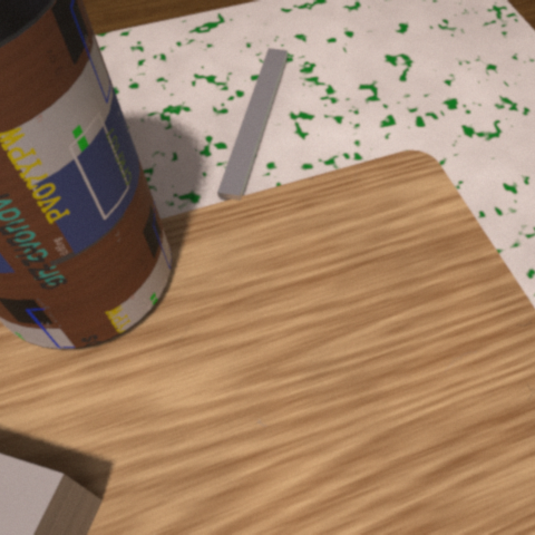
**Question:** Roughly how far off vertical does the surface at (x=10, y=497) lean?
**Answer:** 90 deg

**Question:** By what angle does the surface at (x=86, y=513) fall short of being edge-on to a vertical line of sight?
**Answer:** 0 deg

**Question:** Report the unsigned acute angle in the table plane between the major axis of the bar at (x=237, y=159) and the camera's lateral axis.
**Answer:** 77 deg

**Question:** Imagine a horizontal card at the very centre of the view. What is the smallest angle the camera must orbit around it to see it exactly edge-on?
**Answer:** 57 deg

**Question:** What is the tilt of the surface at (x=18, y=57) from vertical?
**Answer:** 0 deg

